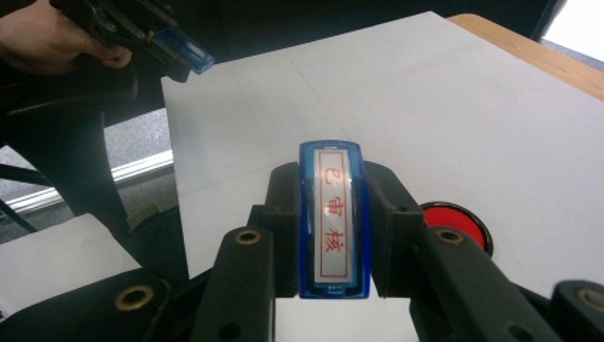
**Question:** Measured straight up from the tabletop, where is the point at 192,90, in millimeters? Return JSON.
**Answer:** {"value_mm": 0}

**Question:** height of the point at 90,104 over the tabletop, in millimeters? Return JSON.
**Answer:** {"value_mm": 68}

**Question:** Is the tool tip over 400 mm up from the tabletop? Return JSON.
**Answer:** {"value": false}

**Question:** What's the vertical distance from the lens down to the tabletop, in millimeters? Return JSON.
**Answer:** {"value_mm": 247}

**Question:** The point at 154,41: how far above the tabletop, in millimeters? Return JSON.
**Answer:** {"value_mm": 132}

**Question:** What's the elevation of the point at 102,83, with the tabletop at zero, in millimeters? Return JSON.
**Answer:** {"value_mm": 78}

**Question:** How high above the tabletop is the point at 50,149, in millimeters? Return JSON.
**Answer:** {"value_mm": 19}

